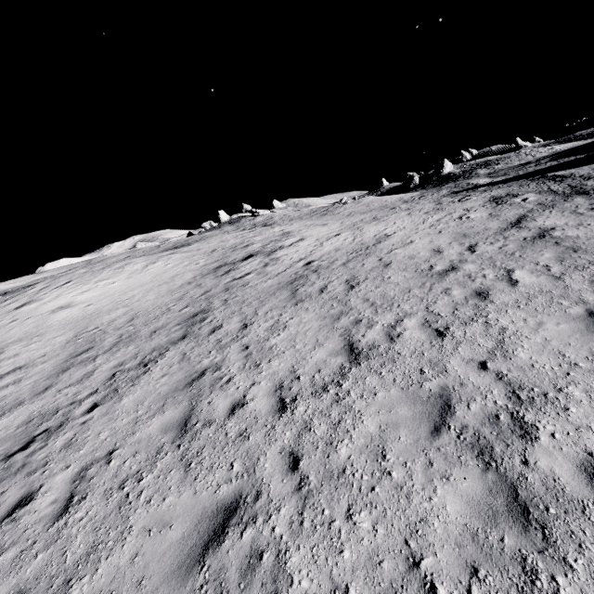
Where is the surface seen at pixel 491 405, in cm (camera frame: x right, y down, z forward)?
(334, 186, 510)

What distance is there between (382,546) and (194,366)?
622cm

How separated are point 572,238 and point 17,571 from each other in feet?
52.7

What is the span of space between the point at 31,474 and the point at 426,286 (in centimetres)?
1095

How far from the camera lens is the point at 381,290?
10070mm

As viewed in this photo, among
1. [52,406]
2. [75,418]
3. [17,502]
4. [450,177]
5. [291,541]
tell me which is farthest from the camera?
[450,177]

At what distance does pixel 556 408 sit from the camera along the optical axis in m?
4.77

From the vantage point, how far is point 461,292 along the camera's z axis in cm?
865

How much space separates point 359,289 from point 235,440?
21.9 feet

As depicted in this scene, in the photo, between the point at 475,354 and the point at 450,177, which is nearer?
the point at 475,354

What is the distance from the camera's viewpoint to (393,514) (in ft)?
12.9

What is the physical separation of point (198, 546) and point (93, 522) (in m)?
2.06

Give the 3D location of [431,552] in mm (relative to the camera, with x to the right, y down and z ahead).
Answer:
(1581, 3015, 3502)

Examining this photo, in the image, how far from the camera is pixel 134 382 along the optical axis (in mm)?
8273

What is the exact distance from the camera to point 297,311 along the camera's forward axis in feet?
33.0

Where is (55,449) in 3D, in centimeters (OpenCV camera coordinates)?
(-535, 338, 657)

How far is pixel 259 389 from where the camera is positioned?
6840mm

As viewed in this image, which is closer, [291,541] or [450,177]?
[291,541]

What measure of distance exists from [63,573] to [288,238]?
19781mm

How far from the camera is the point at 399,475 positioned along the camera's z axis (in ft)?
14.4

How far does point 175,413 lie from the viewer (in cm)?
674

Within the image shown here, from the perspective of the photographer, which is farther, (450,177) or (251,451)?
(450,177)

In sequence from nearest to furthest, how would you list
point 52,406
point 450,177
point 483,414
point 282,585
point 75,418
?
1. point 282,585
2. point 483,414
3. point 75,418
4. point 52,406
5. point 450,177
